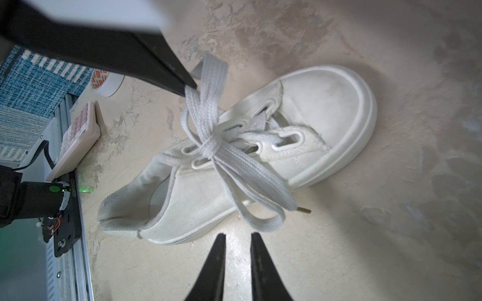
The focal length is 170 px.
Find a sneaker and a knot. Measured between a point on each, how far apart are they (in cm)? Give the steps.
Sneaker: at (290, 135), depth ~ 12.7 cm
Knot: at (211, 144), depth ~ 11.8 cm
Gap across the image ~ 5.8 cm
Depth gap = 12.7 - 11.8 = 0.9 cm
Distance = sqrt(gap across the image**2 + depth gap**2) = sqrt(5.8**2 + 0.9**2) = 5.9 cm
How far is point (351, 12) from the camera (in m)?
0.18
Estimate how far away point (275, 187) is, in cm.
12.6
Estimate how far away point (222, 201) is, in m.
0.14
